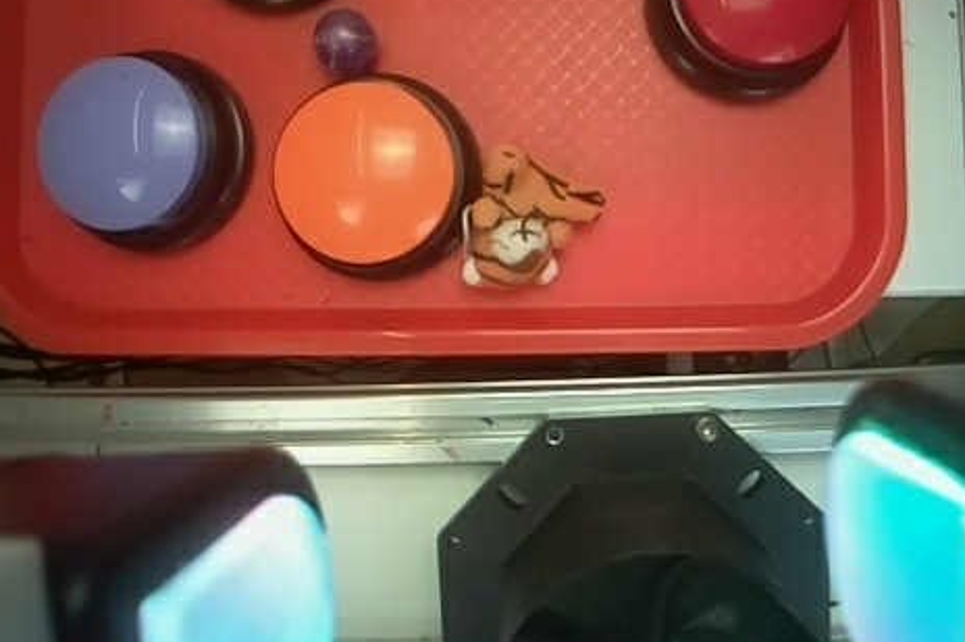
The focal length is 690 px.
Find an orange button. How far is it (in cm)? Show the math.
Pixel: (369, 167)
Opposite edges: (285, 126), (458, 221)
Size in the image = √((458 − 285)² + (221 − 126)²) = 197 px
True size ≈ 7.7 cm
Distance from the camera = focal length × true size / size in the image = 690 × 7.7 / 197 = 27.0 cm
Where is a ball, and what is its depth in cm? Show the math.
Pixel: (348, 42)
Opposite edges: (315, 43), (377, 43)
Size in the image = 377 − 315 = 62 px
True size ≈ 2.5 cm
Distance from the camera = focal length × true size / size in the image = 690 × 2.5 / 62 = 27.8 cm
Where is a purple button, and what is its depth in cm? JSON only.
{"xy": [123, 142], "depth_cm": 25.7}
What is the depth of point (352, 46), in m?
0.276
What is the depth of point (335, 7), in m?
0.295
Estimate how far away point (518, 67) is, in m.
0.298
